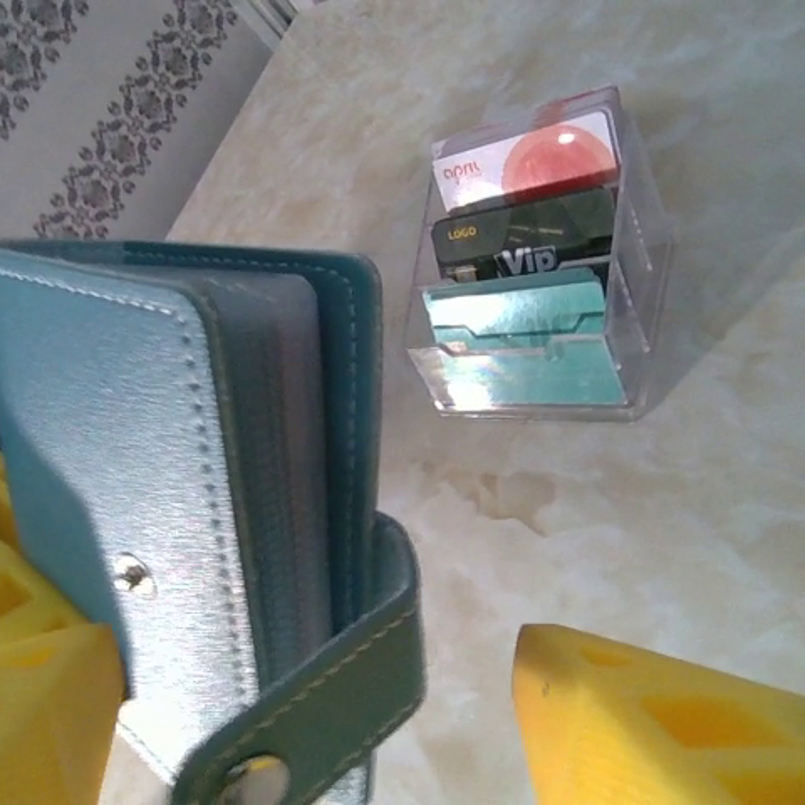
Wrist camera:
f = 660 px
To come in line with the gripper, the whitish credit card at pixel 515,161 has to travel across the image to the left.
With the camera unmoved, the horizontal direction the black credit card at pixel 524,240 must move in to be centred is left.
